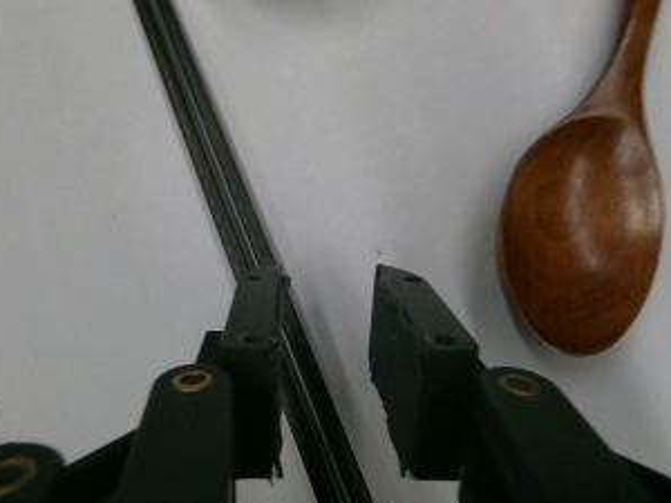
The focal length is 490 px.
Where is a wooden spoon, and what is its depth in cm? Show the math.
Position in the image: (589, 211)
Edges: (513, 177), (658, 177)
Size in pixels = 658 - 513 = 145 px
Physical size ≈ 3.5 cm
Distance from the camera = focal length · physical size / size in pixels = 490 · 3.5 / 145 = 11.8 cm
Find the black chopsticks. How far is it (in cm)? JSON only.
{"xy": [213, 168], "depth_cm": 13.9}
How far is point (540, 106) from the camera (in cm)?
13.8
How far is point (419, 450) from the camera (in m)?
0.072
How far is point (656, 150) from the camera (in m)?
0.136
